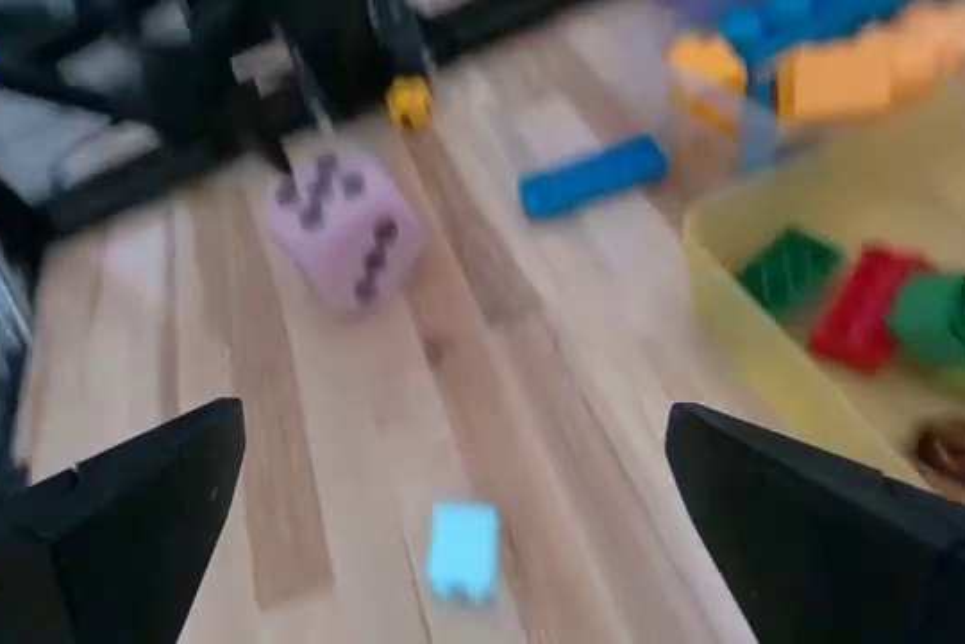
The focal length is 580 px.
**Question:** Please say distance from gripper finger tip until the green block near <790, 269>. Report lengths in cm. Just the number.
**Answer:** 28.1

**Question:** Could you tell me how far to the left or right the red block near <851, 340> is from the fingers? Report lengths in cm.
**Answer:** 20.4 right

**Question:** Forward gap along the tool axis between gripper tips and the pink die? Report lengths in cm. Just the number.
**Answer:** 25.5

**Question:** Looking at the image, does the blue block near <628, 167> sit to the right of the end effector? (Y/N)
**Answer:** Y

**Question:** In the end effector's frame, what's the up/down move from the current aim to the blue block near <628, 167>? Report lengths in cm.
**Answer:** 1.8 up

**Question:** Given the gripper's current pointing direction, how far ahead of the fingertips is the red block near <851, 340>? Report lengths in cm. Just the number.
**Answer:** 16.3

**Question:** Estimate how much forward motion is left before the fingertips draw even with the blue block near <628, 167>. Report lengths in cm. Just the number.
**Answer:** 30.9

